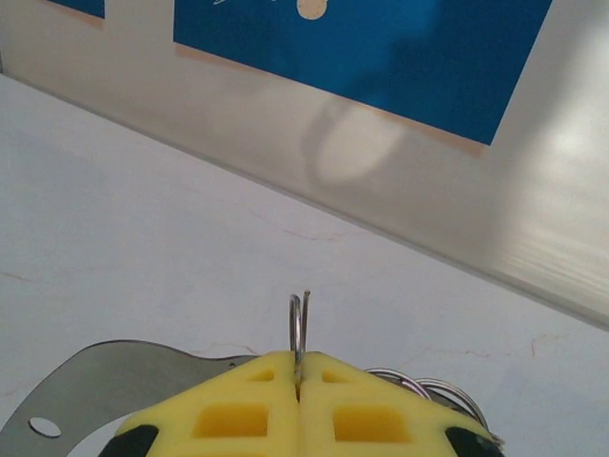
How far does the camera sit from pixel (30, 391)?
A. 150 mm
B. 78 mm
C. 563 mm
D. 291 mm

D. 291 mm

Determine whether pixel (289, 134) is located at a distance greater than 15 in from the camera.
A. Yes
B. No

A. Yes

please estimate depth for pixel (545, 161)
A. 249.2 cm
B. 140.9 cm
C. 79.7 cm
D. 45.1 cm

D. 45.1 cm

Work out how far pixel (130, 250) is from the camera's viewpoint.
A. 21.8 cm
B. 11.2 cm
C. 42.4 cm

C. 42.4 cm

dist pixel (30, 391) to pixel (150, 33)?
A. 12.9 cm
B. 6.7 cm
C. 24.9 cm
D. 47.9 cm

D. 47.9 cm

